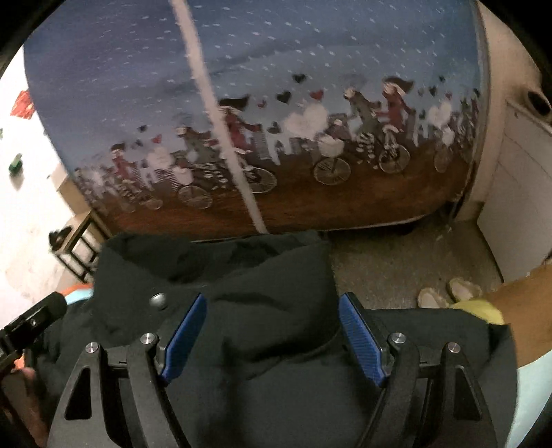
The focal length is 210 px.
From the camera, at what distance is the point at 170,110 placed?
0.37m

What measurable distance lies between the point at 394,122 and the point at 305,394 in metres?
0.52

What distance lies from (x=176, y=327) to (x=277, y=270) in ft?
0.28

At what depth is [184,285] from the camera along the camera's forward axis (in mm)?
176

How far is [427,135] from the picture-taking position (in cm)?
38.5

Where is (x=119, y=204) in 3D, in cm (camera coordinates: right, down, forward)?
(-58.6, -13.1, 64.5)

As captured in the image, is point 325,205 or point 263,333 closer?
point 263,333

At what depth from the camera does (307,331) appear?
13.6cm

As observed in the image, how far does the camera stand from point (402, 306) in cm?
56.6

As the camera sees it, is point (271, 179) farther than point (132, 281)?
Yes

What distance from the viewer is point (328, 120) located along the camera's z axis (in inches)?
15.27

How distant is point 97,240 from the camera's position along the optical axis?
0.75 m

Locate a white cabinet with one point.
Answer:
(518, 193)

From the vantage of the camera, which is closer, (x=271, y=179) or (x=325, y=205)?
(x=271, y=179)

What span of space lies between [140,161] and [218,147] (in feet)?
0.80

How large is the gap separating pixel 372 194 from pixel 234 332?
0.53 m

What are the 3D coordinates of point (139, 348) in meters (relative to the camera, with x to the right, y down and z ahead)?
(-0.051, 0.042, 0.062)

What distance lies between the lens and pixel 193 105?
36.6 centimetres
